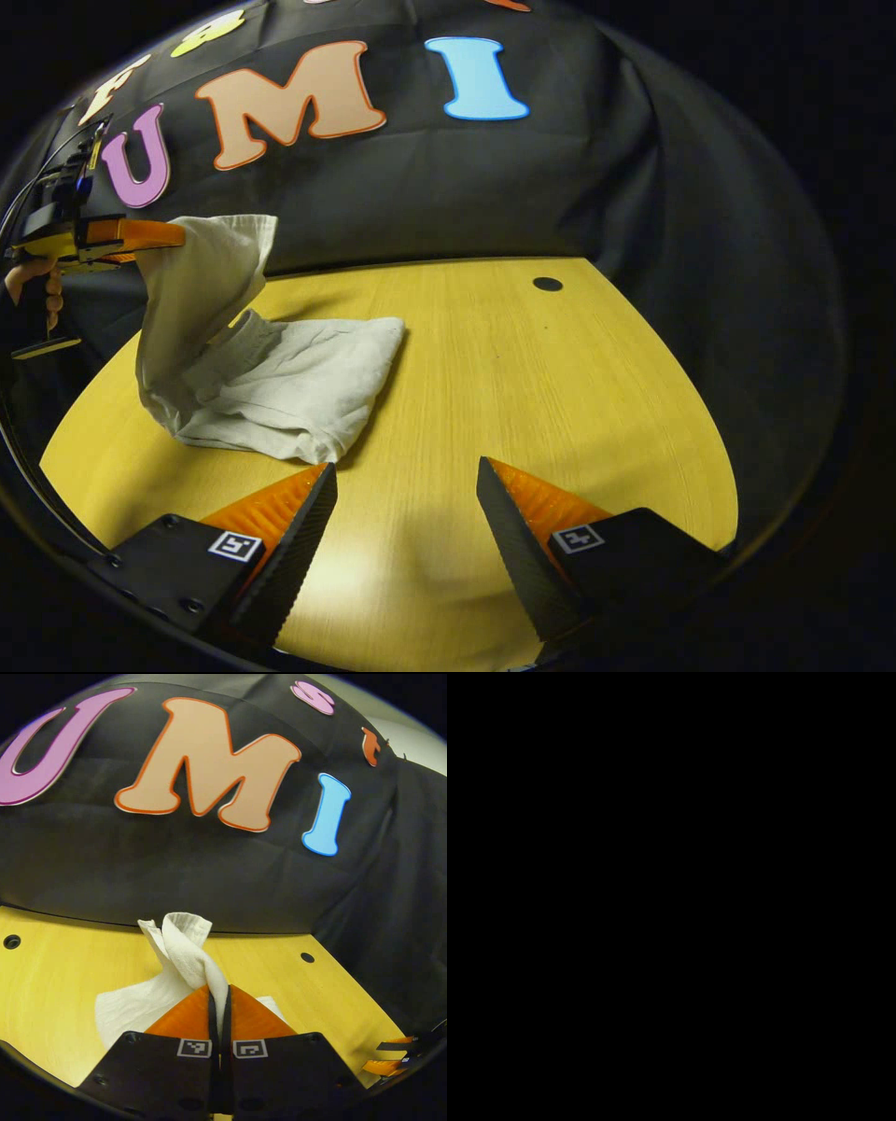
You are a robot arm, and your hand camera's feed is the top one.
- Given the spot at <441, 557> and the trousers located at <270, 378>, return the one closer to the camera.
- For the spot at <441, 557> versus the trousers located at <270, 378>, closer to the camera is the spot at <441, 557>.
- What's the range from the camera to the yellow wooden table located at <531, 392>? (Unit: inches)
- From the viewpoint of this photo, the yellow wooden table located at <531, 392> is 12.6 in away.
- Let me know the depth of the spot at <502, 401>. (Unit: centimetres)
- From where the picture was taken, the spot at <502, 401> is about 31.3 cm away.
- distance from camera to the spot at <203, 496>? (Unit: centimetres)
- Along the camera's viewing axis, the spot at <203, 496> is 19.2 cm out.
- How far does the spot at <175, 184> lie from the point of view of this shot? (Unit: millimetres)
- Along the camera's viewing axis, the spot at <175, 184> is 401 mm out.
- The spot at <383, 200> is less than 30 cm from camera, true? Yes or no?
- No
